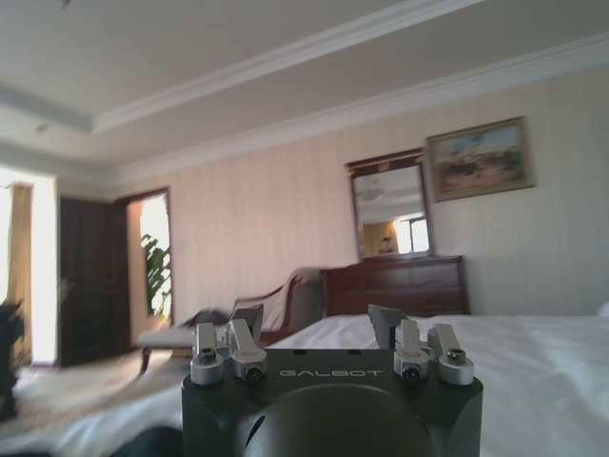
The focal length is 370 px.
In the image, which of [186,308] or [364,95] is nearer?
[364,95]

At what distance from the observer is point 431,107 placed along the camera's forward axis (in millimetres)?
3473

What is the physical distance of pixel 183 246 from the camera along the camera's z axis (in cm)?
453.3

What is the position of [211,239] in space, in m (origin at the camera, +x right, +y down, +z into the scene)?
(-1.047, 0.099, 4.374)

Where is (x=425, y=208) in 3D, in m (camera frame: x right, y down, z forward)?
(1.129, -0.200, 3.385)

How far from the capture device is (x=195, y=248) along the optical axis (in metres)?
4.453

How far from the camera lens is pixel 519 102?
3.176 metres

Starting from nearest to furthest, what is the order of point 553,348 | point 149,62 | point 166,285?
1. point 553,348
2. point 149,62
3. point 166,285

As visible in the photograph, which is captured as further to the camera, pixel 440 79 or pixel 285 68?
pixel 440 79

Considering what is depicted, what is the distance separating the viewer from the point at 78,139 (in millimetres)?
3956

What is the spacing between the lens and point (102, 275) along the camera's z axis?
471.3 cm

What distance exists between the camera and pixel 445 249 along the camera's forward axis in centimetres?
331.5

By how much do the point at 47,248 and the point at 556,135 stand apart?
5.339 metres

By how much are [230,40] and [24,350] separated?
4.108 metres

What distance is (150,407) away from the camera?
23.93 inches

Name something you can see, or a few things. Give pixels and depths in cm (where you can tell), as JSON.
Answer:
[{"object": "mirror", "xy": [389, 210]}, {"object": "painting", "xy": [478, 158], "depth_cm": 326.9}]

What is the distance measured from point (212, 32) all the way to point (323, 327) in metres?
2.300

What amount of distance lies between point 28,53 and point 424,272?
3369mm
